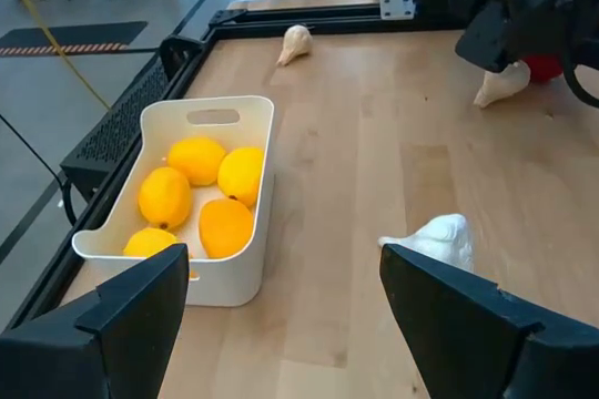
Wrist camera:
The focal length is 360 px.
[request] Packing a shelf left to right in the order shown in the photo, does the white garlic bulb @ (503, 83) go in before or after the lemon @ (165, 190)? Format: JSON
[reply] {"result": "after"}
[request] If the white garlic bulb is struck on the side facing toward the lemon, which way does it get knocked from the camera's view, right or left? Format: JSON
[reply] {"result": "right"}
